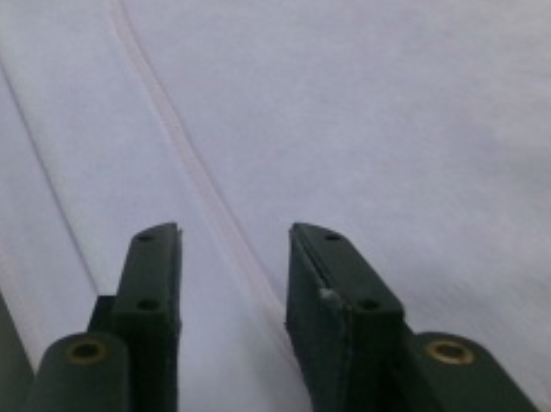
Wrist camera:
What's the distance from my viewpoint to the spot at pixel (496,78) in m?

about 0.205 m

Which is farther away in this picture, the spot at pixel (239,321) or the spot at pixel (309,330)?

the spot at pixel (239,321)

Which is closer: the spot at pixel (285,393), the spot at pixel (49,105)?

the spot at pixel (285,393)

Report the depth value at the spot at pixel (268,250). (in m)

about 0.170 m

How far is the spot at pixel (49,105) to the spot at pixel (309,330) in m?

about 0.172 m

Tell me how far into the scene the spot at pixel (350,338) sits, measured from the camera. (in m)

about 0.075 m

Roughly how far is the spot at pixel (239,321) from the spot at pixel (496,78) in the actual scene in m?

about 0.130 m

